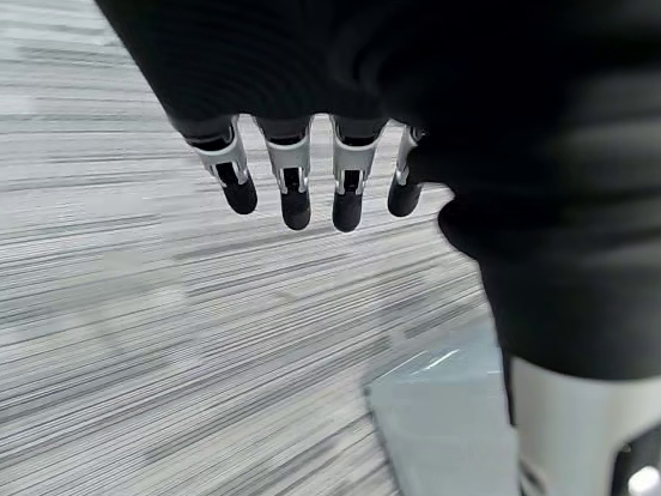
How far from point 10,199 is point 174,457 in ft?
1.32

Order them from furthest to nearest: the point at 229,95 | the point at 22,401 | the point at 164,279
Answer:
the point at 164,279 → the point at 22,401 → the point at 229,95

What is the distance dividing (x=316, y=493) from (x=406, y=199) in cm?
59.6

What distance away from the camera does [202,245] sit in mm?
604

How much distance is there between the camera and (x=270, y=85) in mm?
80

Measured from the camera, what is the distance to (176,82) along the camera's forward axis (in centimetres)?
7.9

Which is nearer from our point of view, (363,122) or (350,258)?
(363,122)

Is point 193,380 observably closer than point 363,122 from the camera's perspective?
No

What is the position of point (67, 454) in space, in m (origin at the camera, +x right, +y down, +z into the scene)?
(-0.319, 0.251, 0.436)

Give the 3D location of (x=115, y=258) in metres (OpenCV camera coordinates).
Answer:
(-0.306, 0.015, 0.531)

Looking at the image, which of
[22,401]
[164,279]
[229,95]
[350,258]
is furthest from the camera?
[350,258]

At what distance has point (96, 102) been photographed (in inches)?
22.90

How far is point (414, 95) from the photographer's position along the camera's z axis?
63 millimetres

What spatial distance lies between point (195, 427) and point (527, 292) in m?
0.57

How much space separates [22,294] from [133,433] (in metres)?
0.23

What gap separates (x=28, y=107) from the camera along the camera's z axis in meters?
0.53

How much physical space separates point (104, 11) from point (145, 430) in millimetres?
549

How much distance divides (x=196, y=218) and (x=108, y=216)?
0.12 m

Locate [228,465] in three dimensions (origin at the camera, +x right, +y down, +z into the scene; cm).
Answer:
(-14.9, 31.8, 52.7)

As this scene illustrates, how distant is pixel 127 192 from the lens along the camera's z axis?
56.6cm

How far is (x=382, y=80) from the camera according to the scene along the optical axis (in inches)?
2.59

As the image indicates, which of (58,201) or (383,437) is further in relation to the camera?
(383,437)

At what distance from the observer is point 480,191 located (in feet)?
0.20
